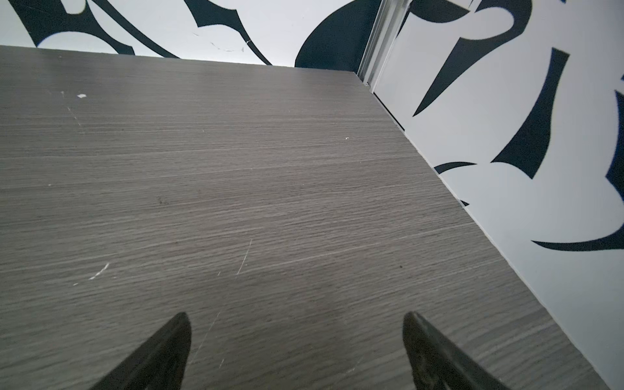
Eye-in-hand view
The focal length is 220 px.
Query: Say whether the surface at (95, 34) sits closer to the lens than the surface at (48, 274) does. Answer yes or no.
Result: no
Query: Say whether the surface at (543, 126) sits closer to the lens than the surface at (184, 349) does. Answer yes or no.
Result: no
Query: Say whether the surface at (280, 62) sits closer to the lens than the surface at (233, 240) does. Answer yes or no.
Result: no
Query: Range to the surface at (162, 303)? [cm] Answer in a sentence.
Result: Measured from the camera, the surface at (162, 303) is 13.6 cm away.
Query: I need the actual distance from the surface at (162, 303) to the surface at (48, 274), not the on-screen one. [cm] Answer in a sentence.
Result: The estimated distance from the surface at (48, 274) to the surface at (162, 303) is 7.3 cm.
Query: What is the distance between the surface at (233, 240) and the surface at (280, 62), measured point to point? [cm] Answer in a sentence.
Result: The distance of the surface at (233, 240) from the surface at (280, 62) is about 35.2 cm.
